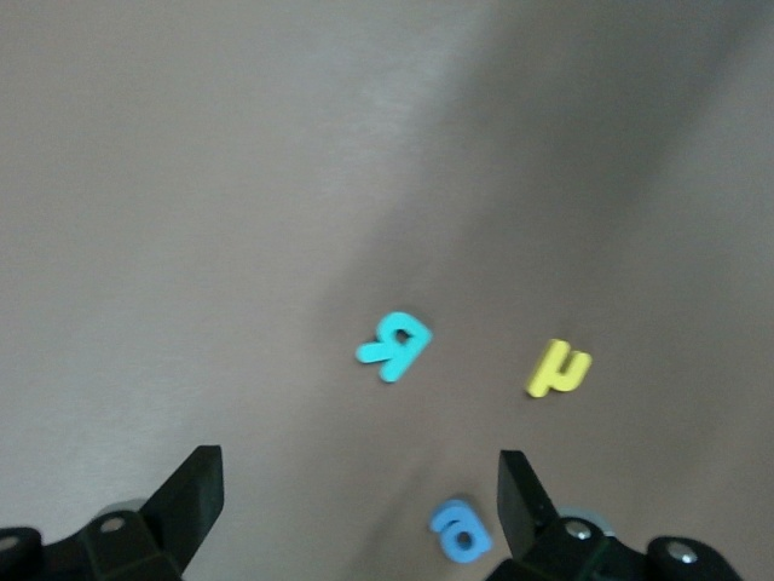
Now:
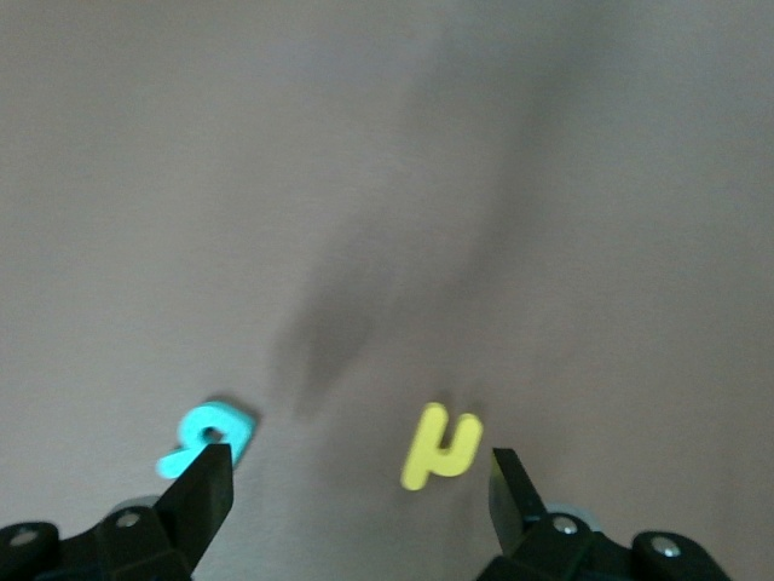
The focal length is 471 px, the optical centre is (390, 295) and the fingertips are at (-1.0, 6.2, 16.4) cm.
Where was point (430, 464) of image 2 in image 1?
[550, 381]
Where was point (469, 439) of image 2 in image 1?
[581, 367]
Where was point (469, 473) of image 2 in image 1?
[578, 391]
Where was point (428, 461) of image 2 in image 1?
[549, 379]
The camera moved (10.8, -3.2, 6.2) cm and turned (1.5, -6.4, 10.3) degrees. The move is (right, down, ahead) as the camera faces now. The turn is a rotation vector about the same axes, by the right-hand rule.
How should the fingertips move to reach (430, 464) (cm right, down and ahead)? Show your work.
In image 1: (550, 381)
Lens distortion: small
Without the rotation = (550, 381) rotated by (-1.5, 6.4, -10.3) degrees = (627, 362)
Disparity in x = 627 − 430 = 197 px
Pixels from centre = 627 − 390 = 237 px
Depth = (focal length × move right − pixels from centre × move ahead) / disparity = (471 × 10.8 − 237 × 6.2) / 197 = (5086.8 − 1469.4) / 197 = 3617.4 / 197 = 18.4 cm
Right of the camera = (x − centre x) × depth / focal length = (430 − 390) × 18.4 / 471 = 1.6 cm
Down from the camera = (y − centre y) × depth / focal length = (464 − 295) × 18.4 / 471 = 6.6 cm
Offset = (right, down, depth) − fingertips = (1.6, 6.6, 18.4) − (-1.0, 6.2, 16.4) = (2.6, 0.4, 2.0) cm
Would the fingertips close on that exact spot? no
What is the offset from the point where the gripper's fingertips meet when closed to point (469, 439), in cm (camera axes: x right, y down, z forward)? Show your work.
In image 1: (581, 367)
Lens distortion: small
Without the rotation = (581, 367) rotated by (-1.5, 6.4, -10.3) degrees = (658, 342)
Disparity in x = 658 − 469 = 189 px
Pixels from centre = 658 − 390 = 268 px
Depth = (focal length × move right − pixels from centre × move ahead) / disparity = (471 × 10.8 − 268 × 6.2) / 189 = (5086.8 − 1661.6) / 189 = 3425.2 / 189 = 18.1 cm
Right of the camera = (x − centre x) × depth / focal length = (469 − 390) × 18.1 / 471 = 3.0 cm
Down from the camera = (y − centre y) × depth / focal length = (439 − 295) × 18.1 / 471 = 5.5 cm
Offset = (right, down, depth) − fingertips = (3.0, 5.5, 18.1) − (-1.0, 6.2, 16.4) = (4.0, -0.7, 1.7) cm
Would the fingertips close on that exact spot? no
